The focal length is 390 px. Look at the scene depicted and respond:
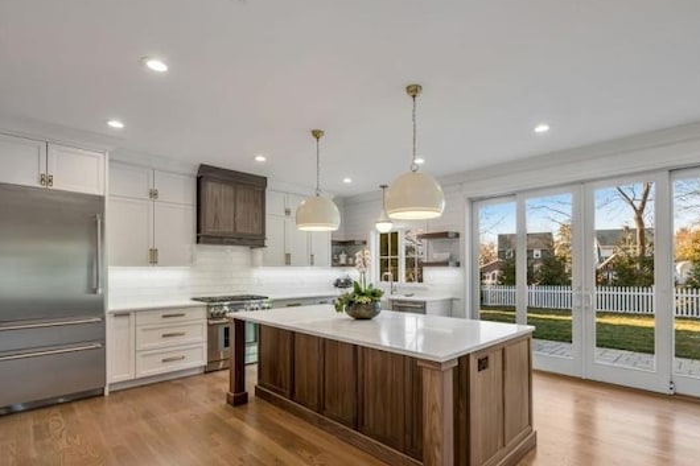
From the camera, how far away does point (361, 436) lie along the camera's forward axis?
2.83 meters

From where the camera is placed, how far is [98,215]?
407 cm

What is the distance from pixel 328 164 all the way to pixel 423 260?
224 cm

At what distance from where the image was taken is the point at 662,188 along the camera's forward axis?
3946 mm

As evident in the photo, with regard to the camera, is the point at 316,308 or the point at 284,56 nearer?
the point at 284,56

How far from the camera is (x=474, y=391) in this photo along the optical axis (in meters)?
2.27

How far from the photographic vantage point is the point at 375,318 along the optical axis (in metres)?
3.46

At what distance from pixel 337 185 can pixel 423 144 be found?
237 centimetres

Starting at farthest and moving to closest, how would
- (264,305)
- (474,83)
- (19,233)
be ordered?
(264,305) → (19,233) → (474,83)

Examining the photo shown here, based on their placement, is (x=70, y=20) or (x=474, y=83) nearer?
(x=70, y=20)

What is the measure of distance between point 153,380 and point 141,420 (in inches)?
46.1

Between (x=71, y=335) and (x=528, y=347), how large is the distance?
167 inches

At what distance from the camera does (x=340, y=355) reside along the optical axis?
3.07 meters

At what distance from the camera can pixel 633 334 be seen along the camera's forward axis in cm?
411

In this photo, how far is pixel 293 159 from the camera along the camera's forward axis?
4882mm

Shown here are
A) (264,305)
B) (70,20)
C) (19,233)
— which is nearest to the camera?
(70,20)

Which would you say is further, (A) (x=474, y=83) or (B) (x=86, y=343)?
(B) (x=86, y=343)

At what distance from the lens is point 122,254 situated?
14.9ft

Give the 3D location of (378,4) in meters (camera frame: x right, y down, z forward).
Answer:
(0.15, -1.15, 1.97)

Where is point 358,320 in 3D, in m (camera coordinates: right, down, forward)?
(0.08, 0.77, 3.38)

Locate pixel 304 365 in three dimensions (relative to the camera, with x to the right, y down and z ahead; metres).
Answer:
(-0.40, 1.18, 3.43)

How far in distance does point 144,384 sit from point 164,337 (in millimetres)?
554

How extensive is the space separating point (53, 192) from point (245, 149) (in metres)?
1.89
